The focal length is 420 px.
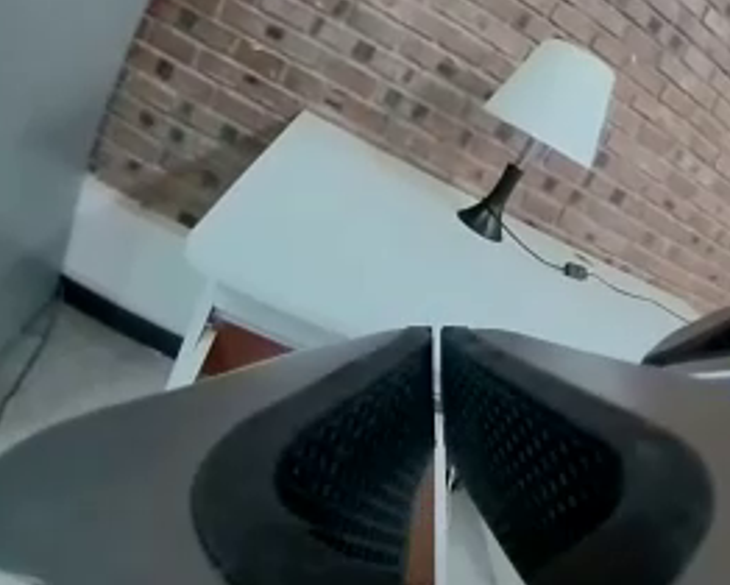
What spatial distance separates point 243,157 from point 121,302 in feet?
1.620

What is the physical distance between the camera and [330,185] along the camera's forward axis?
0.587m

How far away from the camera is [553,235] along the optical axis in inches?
39.13

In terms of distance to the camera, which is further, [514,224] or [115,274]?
[115,274]

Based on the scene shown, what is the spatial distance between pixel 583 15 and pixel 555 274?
564 millimetres

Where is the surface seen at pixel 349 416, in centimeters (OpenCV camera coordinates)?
(-0.3, 2.6, 9.3)

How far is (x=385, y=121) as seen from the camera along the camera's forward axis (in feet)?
2.713

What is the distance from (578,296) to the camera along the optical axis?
706 mm

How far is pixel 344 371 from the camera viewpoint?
0.100 metres

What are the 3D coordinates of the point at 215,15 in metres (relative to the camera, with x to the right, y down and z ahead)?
(-0.321, -0.522, 0.700)

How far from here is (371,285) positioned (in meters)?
0.438

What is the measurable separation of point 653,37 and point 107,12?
1136 millimetres

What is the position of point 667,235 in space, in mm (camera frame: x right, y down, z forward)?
(834, -102, 1011)

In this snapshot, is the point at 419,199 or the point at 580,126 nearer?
the point at 580,126

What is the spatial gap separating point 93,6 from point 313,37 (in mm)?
409

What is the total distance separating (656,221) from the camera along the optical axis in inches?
38.77

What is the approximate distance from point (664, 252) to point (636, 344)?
1.930 ft

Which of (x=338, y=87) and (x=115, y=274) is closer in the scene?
(x=338, y=87)

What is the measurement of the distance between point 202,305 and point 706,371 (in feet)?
1.357

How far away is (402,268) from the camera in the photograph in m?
0.500

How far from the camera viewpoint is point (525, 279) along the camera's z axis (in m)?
0.654

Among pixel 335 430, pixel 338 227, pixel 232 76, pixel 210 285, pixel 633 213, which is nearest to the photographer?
pixel 335 430

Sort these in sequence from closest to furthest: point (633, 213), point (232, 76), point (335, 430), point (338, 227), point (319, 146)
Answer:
point (335, 430)
point (338, 227)
point (319, 146)
point (232, 76)
point (633, 213)
